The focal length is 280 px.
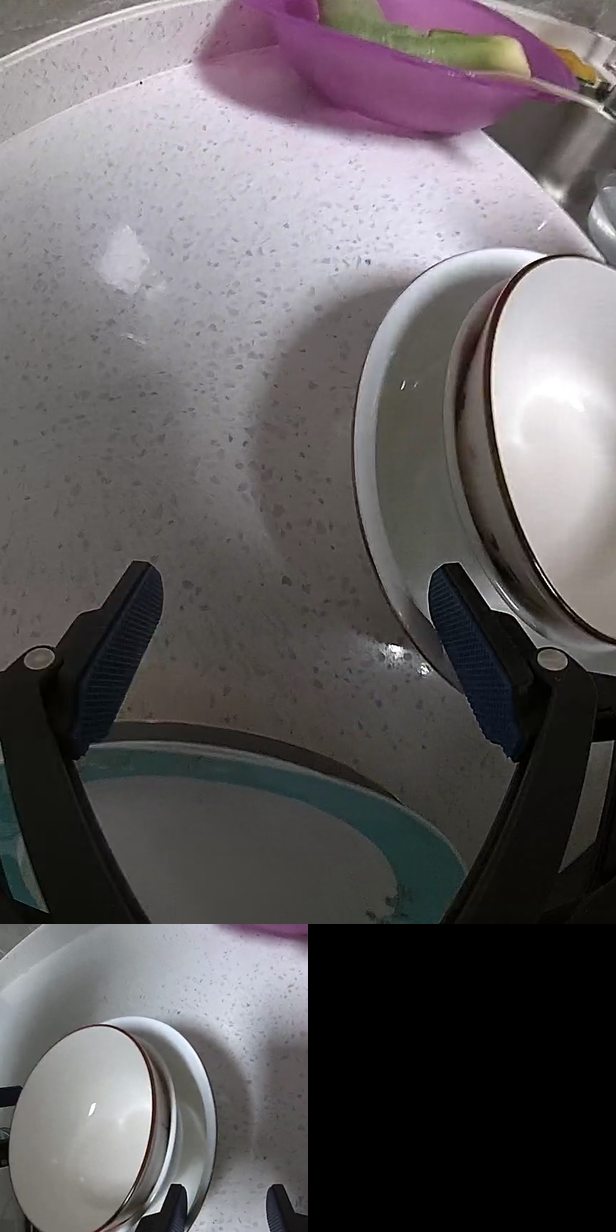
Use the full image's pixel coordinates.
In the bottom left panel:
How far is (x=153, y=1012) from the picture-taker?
0.255 meters

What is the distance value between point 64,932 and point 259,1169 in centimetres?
47.5

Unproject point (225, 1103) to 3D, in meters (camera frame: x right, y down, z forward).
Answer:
(0.048, 0.017, 0.184)

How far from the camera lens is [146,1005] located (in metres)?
0.263

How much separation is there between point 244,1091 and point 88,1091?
0.101 meters

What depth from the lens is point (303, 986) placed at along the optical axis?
0.185 metres

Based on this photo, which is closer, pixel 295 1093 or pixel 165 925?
pixel 295 1093

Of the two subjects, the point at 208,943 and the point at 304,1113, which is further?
the point at 208,943

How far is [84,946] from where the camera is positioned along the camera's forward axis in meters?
0.403

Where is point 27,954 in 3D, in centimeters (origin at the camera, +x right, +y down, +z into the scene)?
(-26.4, -24.9, 47.9)

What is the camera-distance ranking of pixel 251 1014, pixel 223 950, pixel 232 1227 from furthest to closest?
pixel 223 950, pixel 251 1014, pixel 232 1227

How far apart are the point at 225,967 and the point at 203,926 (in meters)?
0.081

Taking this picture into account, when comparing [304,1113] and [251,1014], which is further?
[251,1014]

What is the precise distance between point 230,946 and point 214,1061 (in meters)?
0.125

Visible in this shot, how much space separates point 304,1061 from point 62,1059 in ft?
0.497

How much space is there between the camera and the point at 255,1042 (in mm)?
188

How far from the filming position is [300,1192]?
13.6 centimetres

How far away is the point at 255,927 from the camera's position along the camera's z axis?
235 millimetres

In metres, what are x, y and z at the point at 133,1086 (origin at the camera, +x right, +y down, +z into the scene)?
(-0.011, 0.005, 0.151)

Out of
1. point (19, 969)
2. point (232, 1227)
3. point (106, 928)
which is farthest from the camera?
point (19, 969)

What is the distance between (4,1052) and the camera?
0.424 meters

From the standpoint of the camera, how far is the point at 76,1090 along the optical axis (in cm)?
16.0

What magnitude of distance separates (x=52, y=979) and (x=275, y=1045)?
1.227ft
